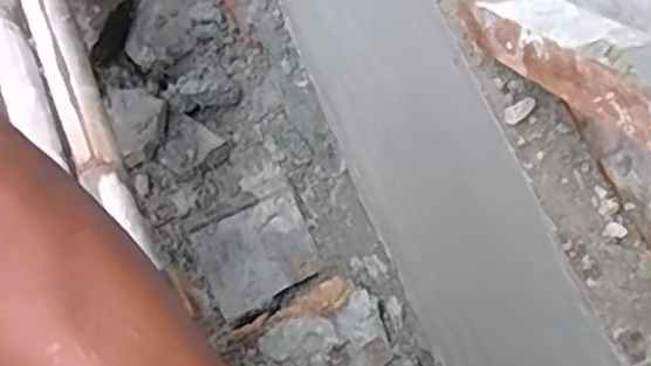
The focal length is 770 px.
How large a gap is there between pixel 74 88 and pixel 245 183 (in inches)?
12.99

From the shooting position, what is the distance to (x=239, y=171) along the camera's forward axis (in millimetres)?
1026

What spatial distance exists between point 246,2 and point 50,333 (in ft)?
2.717

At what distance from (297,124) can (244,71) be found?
0.108 metres

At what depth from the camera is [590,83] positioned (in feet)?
0.869

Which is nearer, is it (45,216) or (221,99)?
(45,216)

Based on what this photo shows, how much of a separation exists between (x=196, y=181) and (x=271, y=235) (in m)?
0.135

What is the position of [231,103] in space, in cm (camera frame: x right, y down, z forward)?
(-12.7, -10.7, 103.3)

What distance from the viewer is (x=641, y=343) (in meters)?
0.315

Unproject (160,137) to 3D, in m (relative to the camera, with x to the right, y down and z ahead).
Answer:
(-0.218, -0.061, 1.016)

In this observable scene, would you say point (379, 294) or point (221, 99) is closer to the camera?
point (379, 294)

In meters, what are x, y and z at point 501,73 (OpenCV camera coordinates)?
(0.079, -0.049, 0.346)

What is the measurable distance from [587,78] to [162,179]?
817 millimetres

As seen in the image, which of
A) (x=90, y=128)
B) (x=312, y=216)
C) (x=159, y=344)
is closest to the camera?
(x=159, y=344)

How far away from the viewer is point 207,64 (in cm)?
104.1

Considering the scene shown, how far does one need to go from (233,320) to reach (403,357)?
212 millimetres

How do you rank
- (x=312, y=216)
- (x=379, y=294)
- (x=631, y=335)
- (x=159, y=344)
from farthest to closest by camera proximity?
(x=312, y=216) > (x=379, y=294) > (x=631, y=335) > (x=159, y=344)

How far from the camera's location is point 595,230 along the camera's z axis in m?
0.328

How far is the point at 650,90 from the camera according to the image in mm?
233

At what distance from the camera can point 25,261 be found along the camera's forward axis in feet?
0.722

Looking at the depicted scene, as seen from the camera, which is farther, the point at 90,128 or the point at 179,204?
the point at 179,204

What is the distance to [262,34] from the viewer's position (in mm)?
963

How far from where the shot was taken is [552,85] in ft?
0.957
